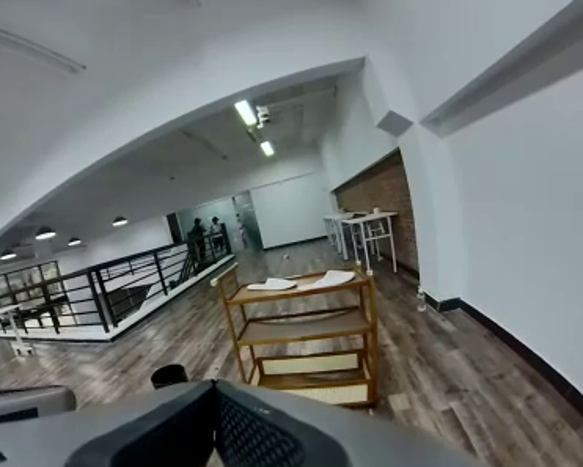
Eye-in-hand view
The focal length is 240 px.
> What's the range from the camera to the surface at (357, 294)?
Maybe 268.4cm.
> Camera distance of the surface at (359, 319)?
Roughly 115.0cm.
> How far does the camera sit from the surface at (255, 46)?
It's about 187.8cm away.
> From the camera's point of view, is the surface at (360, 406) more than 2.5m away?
No
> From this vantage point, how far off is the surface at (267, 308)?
About 272.1cm from the camera.
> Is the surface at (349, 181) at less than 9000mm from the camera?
Yes
